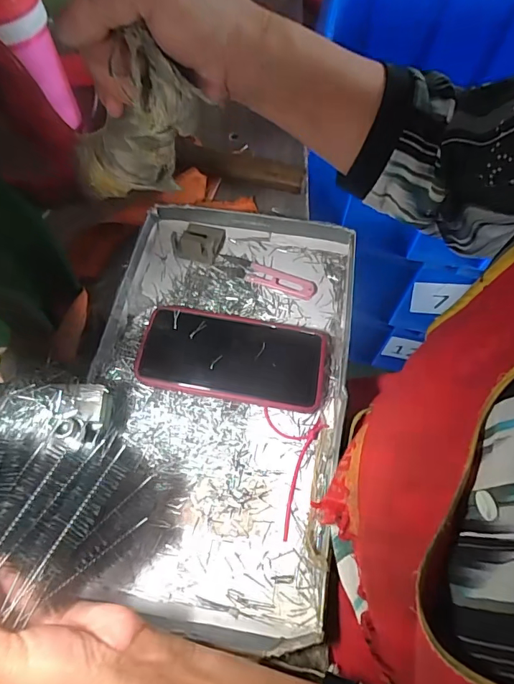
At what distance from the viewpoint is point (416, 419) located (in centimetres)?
24.5

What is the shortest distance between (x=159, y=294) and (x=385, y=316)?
58.8 centimetres

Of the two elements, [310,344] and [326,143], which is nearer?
[326,143]

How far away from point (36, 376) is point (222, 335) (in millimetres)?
152

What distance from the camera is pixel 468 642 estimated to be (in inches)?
7.10

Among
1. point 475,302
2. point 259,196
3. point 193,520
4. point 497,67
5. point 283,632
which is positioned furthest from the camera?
point 497,67

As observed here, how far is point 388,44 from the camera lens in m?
0.716

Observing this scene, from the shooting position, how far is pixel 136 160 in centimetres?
28.9

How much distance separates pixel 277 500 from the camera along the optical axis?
0.344m

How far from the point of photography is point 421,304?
32.94 inches

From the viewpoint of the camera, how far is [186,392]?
372mm

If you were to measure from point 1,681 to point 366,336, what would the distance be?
909mm

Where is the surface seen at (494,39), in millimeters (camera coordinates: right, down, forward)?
(386, -492, 705)

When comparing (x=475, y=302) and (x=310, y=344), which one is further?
(x=310, y=344)

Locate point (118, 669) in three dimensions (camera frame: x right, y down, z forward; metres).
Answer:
(-0.066, 0.157, 0.207)

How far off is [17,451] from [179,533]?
0.133 meters

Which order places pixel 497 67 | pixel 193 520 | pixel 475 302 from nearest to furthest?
pixel 475 302
pixel 193 520
pixel 497 67

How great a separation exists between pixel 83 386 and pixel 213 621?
18.7 centimetres

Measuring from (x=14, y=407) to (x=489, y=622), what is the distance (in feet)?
0.976

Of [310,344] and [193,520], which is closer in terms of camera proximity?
[193,520]

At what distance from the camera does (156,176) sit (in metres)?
0.316

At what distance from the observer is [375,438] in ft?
0.913

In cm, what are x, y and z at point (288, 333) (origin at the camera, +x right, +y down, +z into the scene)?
(2.8, -0.7, 39.0)
